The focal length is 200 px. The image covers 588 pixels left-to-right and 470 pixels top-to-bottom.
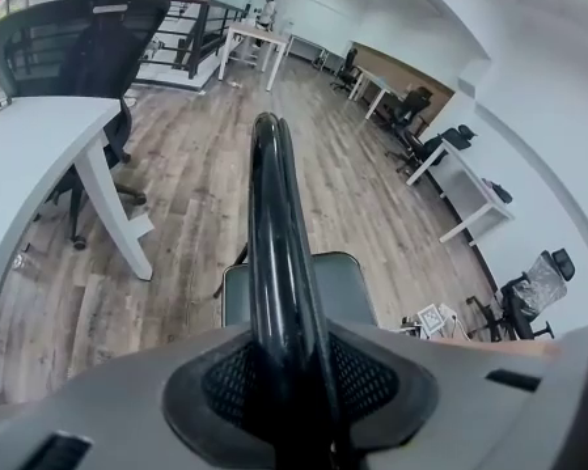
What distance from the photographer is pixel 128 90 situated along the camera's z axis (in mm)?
1413

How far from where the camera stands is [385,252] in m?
1.471

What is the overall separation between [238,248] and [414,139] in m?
2.748

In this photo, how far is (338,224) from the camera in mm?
1437

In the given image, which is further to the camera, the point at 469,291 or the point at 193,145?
the point at 469,291

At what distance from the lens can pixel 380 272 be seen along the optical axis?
1.328m

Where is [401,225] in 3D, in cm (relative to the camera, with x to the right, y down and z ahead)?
(103.9, -8.1, 176.8)

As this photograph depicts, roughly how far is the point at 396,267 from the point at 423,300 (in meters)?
0.345

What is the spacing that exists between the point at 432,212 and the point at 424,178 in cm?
96.6

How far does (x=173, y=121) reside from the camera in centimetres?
138.3

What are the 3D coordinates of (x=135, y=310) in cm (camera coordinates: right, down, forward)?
(-65.2, 32.3, 66.4)

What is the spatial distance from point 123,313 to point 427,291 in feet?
6.392

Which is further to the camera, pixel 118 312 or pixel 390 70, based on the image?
pixel 390 70

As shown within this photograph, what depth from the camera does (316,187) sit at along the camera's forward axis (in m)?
1.584

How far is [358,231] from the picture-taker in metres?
1.483

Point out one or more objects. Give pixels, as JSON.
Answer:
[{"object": "office chair", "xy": [87, 28]}]

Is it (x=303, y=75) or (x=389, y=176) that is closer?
(x=389, y=176)

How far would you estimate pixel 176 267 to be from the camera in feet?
2.740
